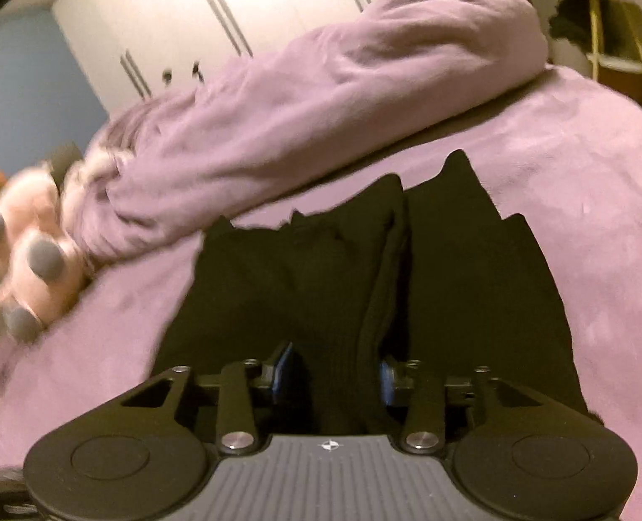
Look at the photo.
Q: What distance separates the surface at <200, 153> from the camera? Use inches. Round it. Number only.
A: 17
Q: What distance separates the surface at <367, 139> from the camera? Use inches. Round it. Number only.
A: 13
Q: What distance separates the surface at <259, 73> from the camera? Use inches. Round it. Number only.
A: 17
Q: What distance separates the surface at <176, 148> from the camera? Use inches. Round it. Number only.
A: 18
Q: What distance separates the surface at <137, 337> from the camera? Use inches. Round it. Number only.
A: 12
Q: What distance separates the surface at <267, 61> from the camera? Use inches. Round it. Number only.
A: 17
